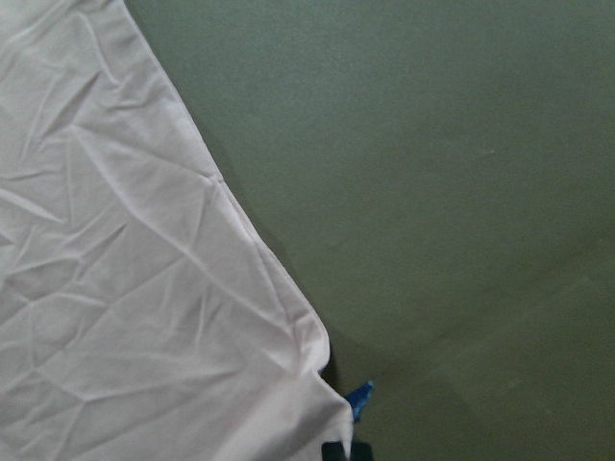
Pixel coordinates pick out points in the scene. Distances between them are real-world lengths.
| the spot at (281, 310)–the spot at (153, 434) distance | 2.9 inches |
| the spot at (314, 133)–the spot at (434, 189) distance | 2.2 inches |
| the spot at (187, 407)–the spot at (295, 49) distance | 6.4 inches |
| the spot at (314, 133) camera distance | 7.7 inches |
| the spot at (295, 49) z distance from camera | 7.9 inches |
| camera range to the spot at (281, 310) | 7.2 inches |
